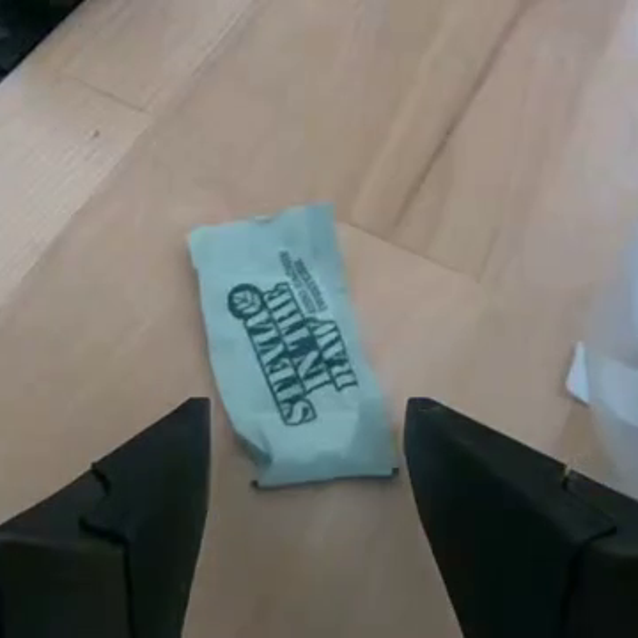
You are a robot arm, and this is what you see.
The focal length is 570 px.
Give the two-axis move, ignoring depth, that centers the gripper on the light-green wrapped packet @ (286, 346). In m, please. Round it. 0.00 meters left, 0.01 meters up.
Tell me the distance from the camera to the light-green wrapped packet @ (286, 346). In m, please. Round it. About 0.12 meters.
